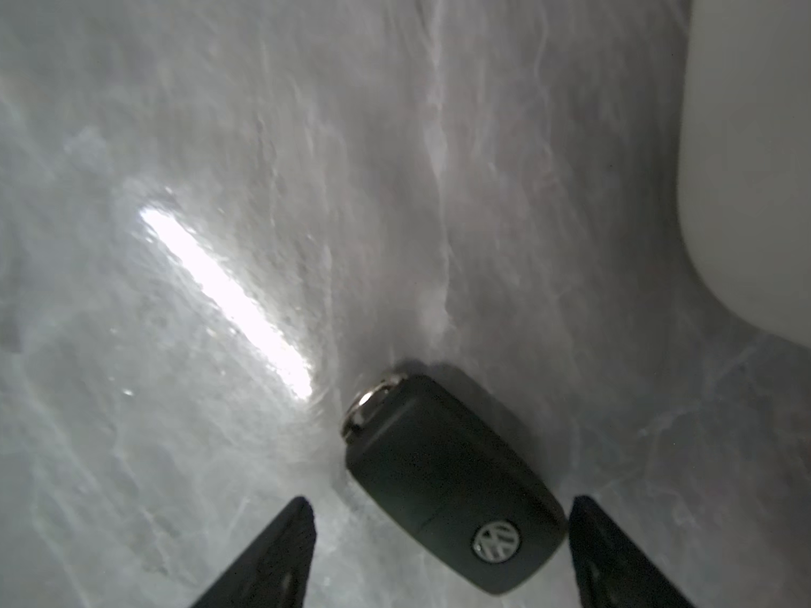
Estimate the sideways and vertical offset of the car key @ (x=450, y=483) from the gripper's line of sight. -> 0.5 centimetres to the right / 0.9 centimetres up
